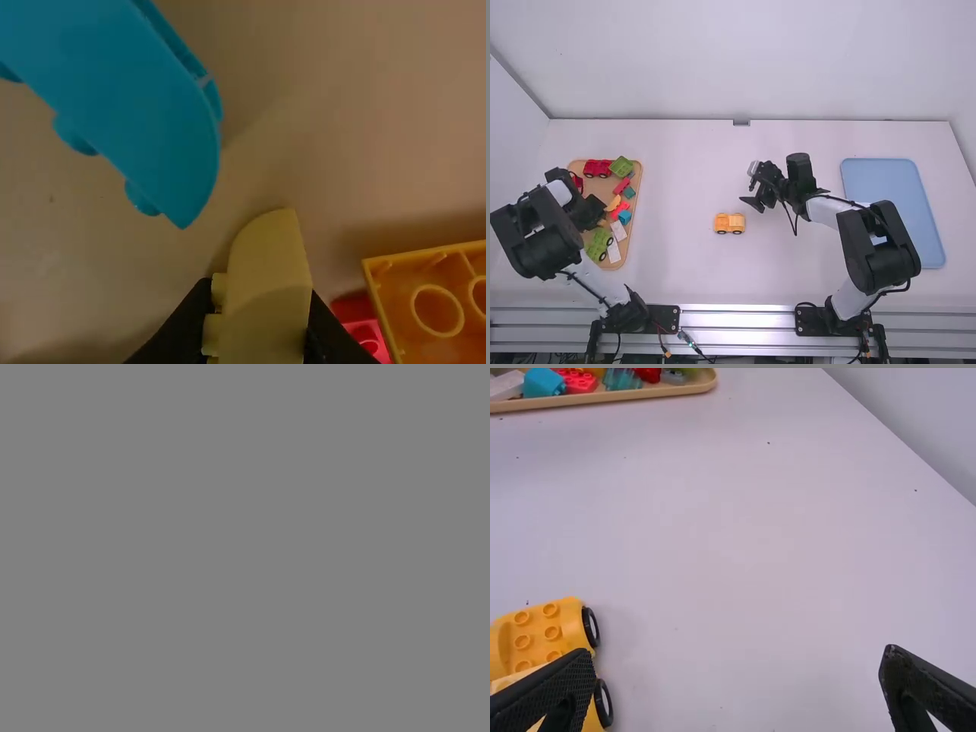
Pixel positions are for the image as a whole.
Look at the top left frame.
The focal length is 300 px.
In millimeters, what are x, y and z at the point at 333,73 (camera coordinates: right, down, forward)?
(21, -28, 75)

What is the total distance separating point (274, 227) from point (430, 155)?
50 mm

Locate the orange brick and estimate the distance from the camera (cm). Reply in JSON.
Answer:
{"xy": [425, 303], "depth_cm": 8.2}

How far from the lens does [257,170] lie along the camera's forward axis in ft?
0.276

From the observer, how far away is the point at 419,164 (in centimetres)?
8.6

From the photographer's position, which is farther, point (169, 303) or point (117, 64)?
point (169, 303)

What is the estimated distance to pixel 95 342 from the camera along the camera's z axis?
10.5 centimetres

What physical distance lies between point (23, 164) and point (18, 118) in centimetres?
1.3

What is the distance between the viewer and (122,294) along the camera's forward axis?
9.8cm

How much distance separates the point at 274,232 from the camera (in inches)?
3.16

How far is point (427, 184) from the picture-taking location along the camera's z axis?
89 mm

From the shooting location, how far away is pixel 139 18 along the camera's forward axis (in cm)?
4.1

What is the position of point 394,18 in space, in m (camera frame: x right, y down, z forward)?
(0.035, -0.041, 0.071)

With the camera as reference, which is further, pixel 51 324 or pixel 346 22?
pixel 51 324

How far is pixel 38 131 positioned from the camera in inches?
3.00

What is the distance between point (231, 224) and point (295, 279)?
0.030 m

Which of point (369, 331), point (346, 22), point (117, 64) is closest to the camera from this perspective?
point (117, 64)

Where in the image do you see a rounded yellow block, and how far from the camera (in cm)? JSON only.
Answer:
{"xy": [268, 262], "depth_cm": 7.2}

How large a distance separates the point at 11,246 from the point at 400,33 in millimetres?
124
